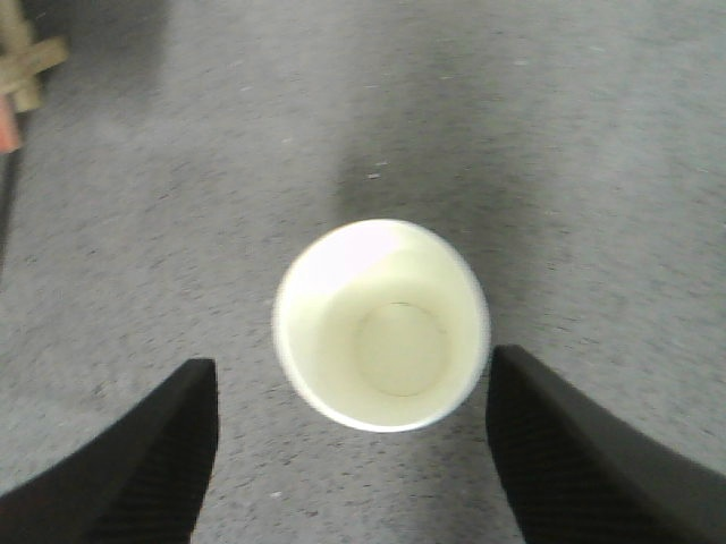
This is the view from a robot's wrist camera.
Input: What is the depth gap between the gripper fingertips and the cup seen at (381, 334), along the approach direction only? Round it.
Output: 21 cm
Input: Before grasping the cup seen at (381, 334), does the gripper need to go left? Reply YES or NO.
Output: NO
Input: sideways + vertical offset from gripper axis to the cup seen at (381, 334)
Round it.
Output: right by 2 cm; down by 11 cm
